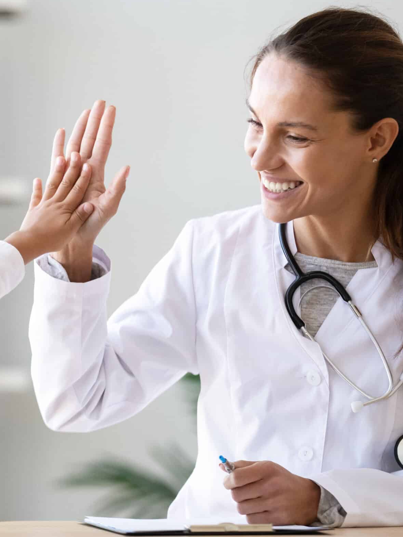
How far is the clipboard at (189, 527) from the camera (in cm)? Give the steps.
Edge pixels: (85, 524), (315, 534)
Physical span ≈ 25.9 cm
Span in the image = √((315 - 85)² + (534 - 524)²) = 230 px
Focal length ≈ 2210 px
Distance from the camera = focal length · physical span / span in the image = 2210 · 25.9 / 230 = 248.9 cm
